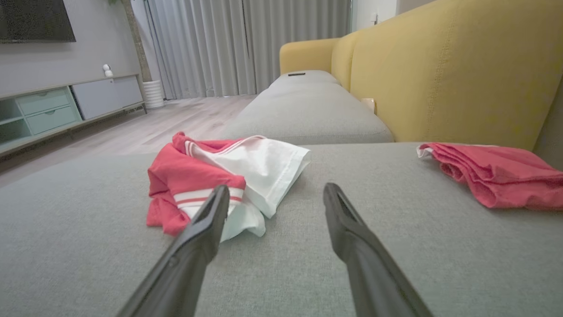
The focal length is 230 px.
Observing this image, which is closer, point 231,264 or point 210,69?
point 231,264

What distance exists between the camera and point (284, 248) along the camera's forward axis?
23.2 centimetres

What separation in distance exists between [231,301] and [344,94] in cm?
109.4

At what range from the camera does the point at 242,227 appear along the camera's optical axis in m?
0.24

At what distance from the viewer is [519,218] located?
255mm

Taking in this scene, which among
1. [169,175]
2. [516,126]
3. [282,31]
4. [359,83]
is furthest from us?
[282,31]

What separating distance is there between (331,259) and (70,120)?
2.65 meters

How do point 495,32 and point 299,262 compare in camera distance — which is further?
point 495,32

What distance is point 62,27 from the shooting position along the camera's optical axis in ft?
7.20

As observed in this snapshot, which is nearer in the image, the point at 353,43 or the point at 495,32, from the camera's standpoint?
the point at 495,32

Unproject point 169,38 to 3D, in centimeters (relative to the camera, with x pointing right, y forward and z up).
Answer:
(-177.6, 371.2, 190.8)

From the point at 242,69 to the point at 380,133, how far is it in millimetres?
3514

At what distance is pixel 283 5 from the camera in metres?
3.43

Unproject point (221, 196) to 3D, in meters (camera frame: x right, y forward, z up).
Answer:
(-0.025, 0.096, -0.016)

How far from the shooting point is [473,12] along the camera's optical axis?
0.51 meters

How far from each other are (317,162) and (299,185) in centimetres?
8.5

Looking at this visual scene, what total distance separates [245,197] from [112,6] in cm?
394.1

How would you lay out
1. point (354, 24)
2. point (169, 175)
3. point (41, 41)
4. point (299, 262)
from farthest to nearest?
point (354, 24)
point (41, 41)
point (169, 175)
point (299, 262)

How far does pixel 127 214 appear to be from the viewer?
0.30 metres

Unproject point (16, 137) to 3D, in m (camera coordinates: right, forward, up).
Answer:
(-2.042, 1.646, 0.166)

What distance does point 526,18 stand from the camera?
0.49m

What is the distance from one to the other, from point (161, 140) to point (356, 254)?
2.11 metres

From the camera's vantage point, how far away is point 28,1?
1.86 m
